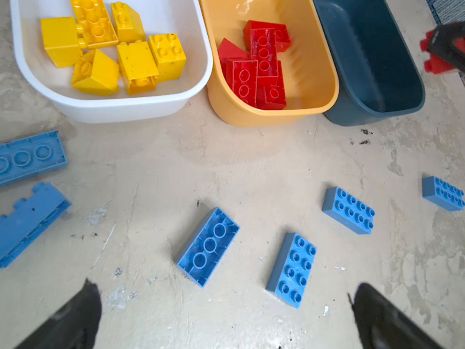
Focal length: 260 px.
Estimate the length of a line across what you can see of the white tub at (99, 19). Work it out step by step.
True span ≈ 16.4 cm
Edges: (12, 27), (200, 11)
Span in the image = sqrt((200 - 12)^2 + (27 - 11)^2) = 189 px
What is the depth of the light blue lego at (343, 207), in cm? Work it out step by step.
True span ≈ 7.0 cm
Edges: (325, 195), (373, 226)
Span in the image = sqrt((373 - 325)^2 + (226 - 195)^2) = 57 px
Depth = focal length * true span / span in the image = 260 * 7.0 / 57 = 31.9 cm
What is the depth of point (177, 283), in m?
0.246
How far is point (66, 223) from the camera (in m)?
0.228
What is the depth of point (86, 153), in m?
0.251
